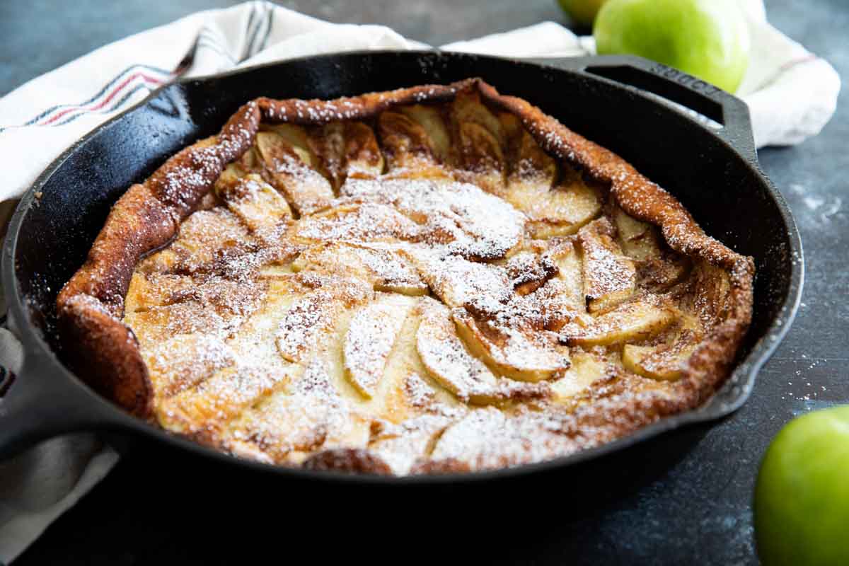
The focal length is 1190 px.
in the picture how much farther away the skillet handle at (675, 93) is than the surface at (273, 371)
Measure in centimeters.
11.0 cm
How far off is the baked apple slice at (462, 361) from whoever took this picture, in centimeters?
42.3 cm
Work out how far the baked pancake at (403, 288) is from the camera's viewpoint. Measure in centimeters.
45.5 cm
